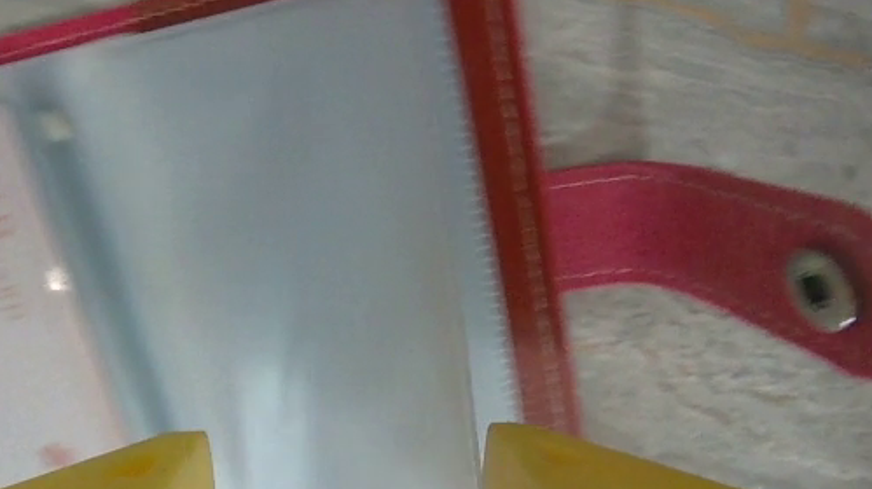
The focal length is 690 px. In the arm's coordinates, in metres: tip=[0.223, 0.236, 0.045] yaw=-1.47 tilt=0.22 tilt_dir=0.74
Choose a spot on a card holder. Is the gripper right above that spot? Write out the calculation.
Card holder: pixel (505, 131)
Where the gripper would land: (370, 352)
Error right in the image ≈ 0.022 m
Error up in the image ≈ 0.040 m
Image right, in the arm's axes = (cos(yaw), sin(yaw)) = (cos(-1.47), sin(-1.47)) = (0.101, -0.995)
Image up, in the arm's axes = (-sin(yaw), cos(yaw)) = (0.995, 0.101)
Move = error right * image right + error up * image up = 0.022 * (0.101, -0.995) + 0.040 * (0.995, 0.101) = (0.042, -0.018) m
Goal = tip + move = (0.223, 0.236) + (0.042, -0.018) = (0.265, 0.218) m
Length of the move = sqrt(0.042^2 + (-0.018)^2) = 0.046 m
Lined up (within 0.02 m)? 0.046 >= 0.02, so no
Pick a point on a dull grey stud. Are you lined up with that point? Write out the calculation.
Dull grey stud: pixel (820, 289)
Where the gripper would land: (370, 352)
Error right in the image ≈ 0.056 m
Error up in the image ≈ 0.027 m
Image right, in the arm's axes = (cos(yaw), sin(yaw)) = (cos(-1.47), sin(-1.47)) = (0.101, -0.995)
Image up, in the arm's axes = (-sin(yaw), cos(yaw)) = (0.995, 0.101)
Move = error right * image right + error up * image up = 0.056 * (0.101, -0.995) + 0.027 * (0.995, 0.101) = (0.033, -0.053) m
Goal = tip + move = (0.223, 0.236) + (0.033, -0.053) = (0.256, 0.183) m
Length of the move = sqrt(0.033^2 + (-0.053)^2) = 0.062 m
Lined up (within 0.02 m)? 0.062 >= 0.02, so no
